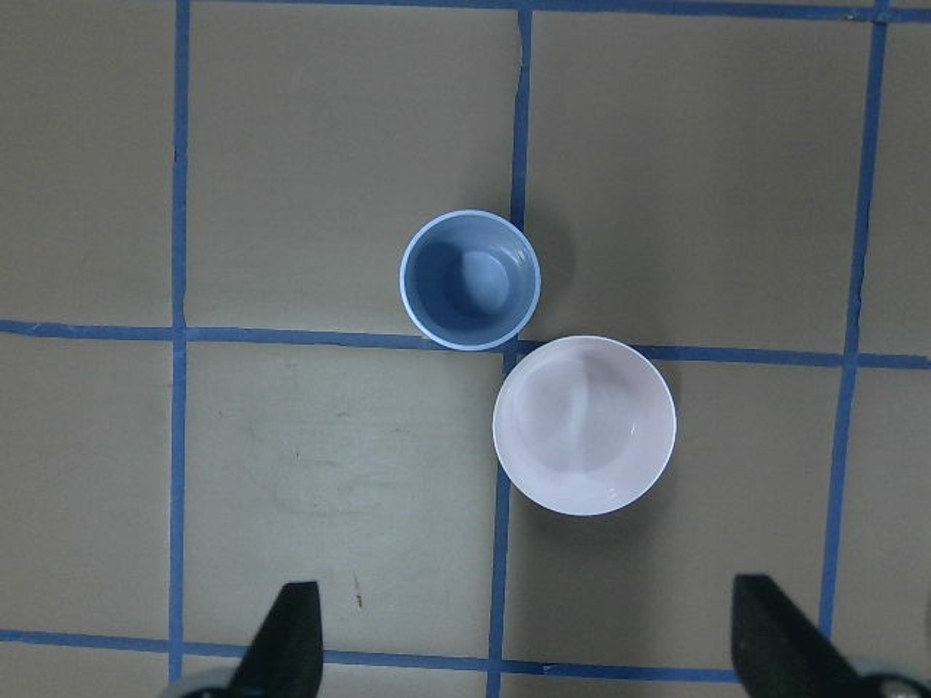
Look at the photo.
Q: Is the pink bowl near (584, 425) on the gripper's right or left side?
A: right
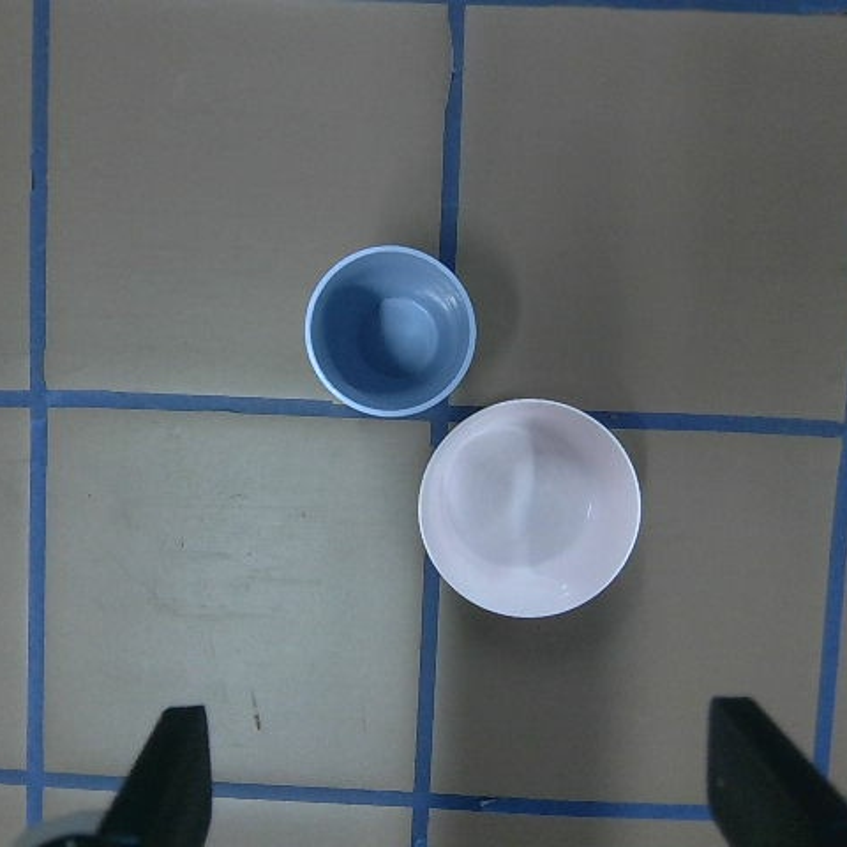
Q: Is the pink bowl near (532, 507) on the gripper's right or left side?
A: right
